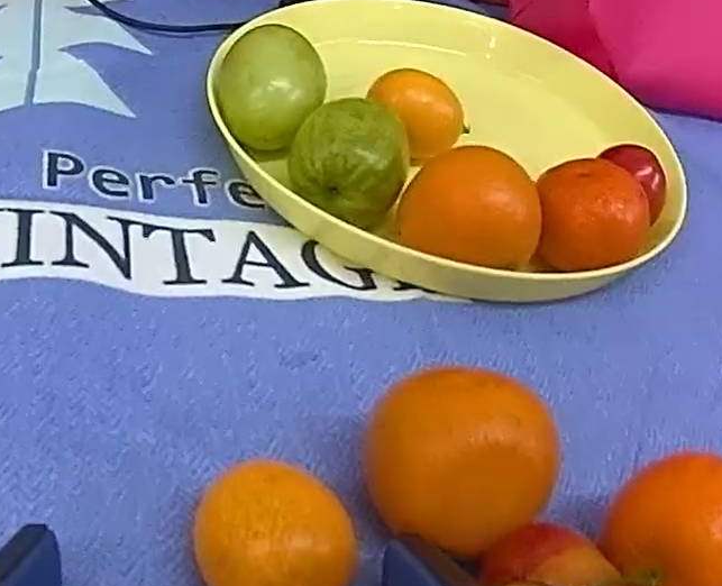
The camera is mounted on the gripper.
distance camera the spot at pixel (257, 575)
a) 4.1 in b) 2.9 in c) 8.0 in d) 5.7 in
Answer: d) 5.7 in
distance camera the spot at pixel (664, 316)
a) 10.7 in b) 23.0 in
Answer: a) 10.7 in
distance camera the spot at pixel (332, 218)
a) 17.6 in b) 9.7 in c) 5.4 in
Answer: b) 9.7 in
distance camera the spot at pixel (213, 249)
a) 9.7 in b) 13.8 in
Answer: a) 9.7 in
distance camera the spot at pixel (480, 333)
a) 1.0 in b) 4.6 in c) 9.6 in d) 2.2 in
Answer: c) 9.6 in
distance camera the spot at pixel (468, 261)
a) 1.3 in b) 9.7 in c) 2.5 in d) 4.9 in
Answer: b) 9.7 in
